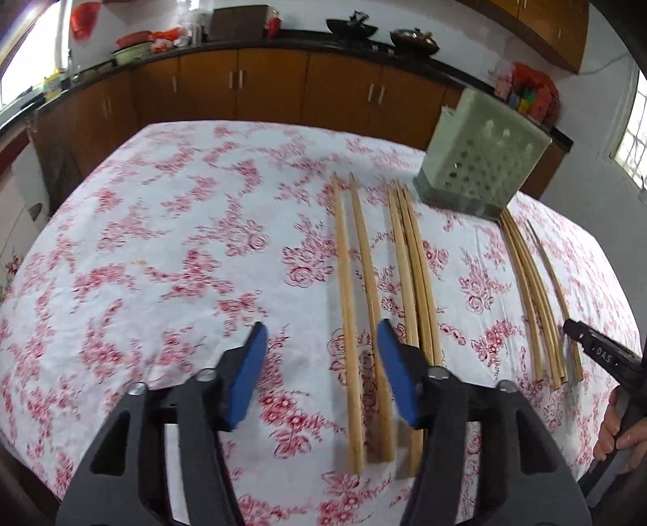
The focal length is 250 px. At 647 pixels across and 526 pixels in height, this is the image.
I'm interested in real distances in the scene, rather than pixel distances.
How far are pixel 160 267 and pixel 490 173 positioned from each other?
33.3 centimetres

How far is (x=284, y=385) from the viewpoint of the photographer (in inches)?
4.94

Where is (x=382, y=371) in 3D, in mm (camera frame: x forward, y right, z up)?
(138, 36, -65)

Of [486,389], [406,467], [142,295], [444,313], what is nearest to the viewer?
[486,389]

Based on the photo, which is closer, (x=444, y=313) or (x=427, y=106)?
(x=444, y=313)

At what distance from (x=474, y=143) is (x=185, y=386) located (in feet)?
0.940

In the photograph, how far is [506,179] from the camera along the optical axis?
22.5 cm

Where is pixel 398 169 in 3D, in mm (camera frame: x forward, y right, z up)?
(303, 99, 123)

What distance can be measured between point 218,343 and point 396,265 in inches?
5.65

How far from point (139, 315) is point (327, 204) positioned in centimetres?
18.4

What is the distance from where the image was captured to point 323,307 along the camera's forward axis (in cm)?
16.1

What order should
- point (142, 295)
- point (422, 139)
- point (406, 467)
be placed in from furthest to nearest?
point (422, 139)
point (142, 295)
point (406, 467)

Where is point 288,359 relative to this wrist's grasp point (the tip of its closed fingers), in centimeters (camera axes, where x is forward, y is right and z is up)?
(0.5, -1.9, -2.1)

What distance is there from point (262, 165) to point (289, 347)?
204mm

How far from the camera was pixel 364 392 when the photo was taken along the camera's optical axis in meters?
0.129

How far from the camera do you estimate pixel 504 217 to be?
0.283 meters

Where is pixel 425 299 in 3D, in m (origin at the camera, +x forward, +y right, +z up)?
(0.172, 0.076, -0.027)

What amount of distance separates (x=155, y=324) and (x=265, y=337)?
8.1 centimetres

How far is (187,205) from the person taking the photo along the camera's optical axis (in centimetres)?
20.1

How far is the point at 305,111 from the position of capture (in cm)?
119.5

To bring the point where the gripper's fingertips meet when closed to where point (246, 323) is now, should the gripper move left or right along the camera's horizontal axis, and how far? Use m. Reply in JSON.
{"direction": "left", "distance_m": 0.046}

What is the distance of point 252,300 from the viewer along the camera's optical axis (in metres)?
0.156

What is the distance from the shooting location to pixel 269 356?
0.133 meters

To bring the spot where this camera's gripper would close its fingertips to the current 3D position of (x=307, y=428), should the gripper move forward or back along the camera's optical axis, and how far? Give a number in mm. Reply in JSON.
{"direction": "back", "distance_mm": 19}

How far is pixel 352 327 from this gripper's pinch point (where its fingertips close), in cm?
3.1

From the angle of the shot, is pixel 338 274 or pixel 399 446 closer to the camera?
pixel 399 446

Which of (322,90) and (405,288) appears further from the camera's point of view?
(322,90)
